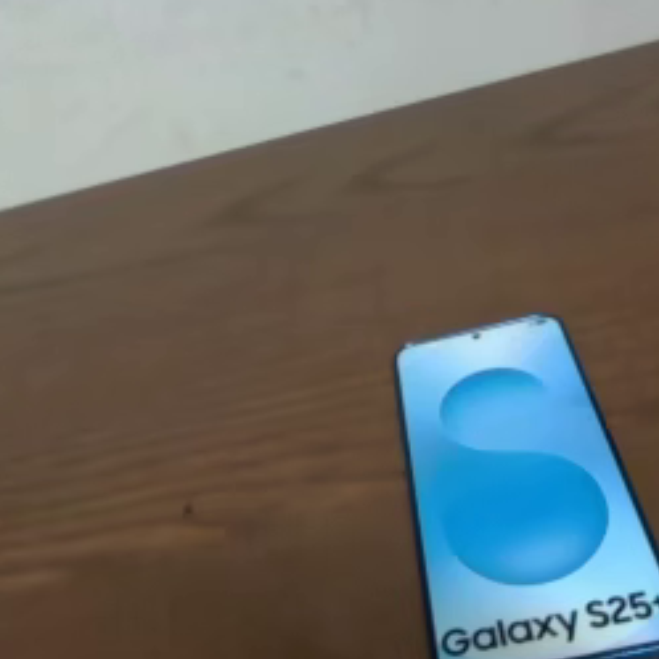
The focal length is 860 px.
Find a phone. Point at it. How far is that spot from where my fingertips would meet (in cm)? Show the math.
Where the fingertips would meet: pixel (350, 533), depth: about 9.5 cm
Phone: pixel (549, 594), depth: about 26.2 cm
Ahead = object depth - fingertip depth = 26.2 - 9.5 = 16.7 cm
Right of the fingertips: about 5.9 cm
Down from the fingertips: about 7.8 cm
Total distance = sqrt(ahead^2 + right^2 + down^2) = sqrt(16.7^2 + 5.9^2 + 7.8^2) = 19.4 cm
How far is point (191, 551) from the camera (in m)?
0.32
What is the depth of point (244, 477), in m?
0.34
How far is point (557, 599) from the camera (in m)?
0.26
